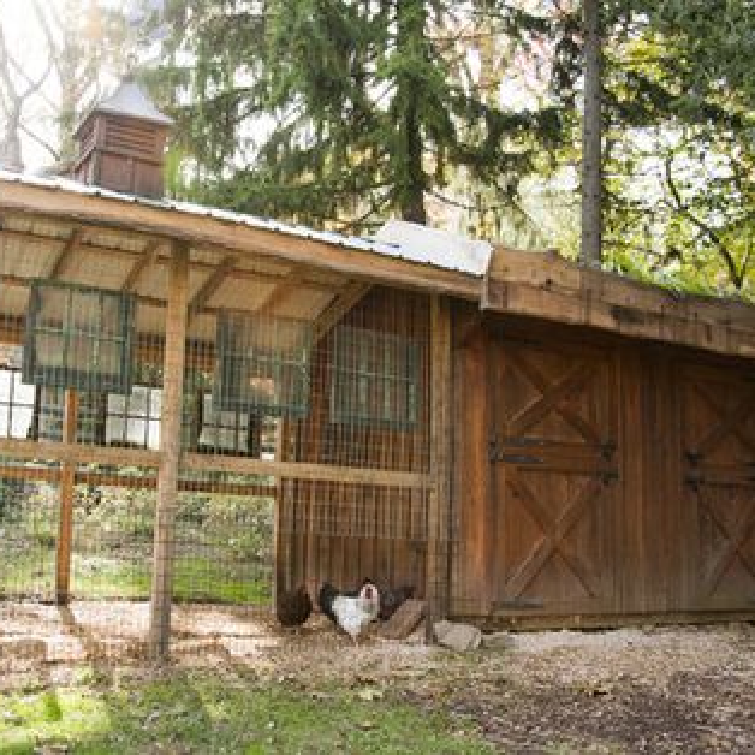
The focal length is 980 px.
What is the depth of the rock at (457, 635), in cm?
703.1
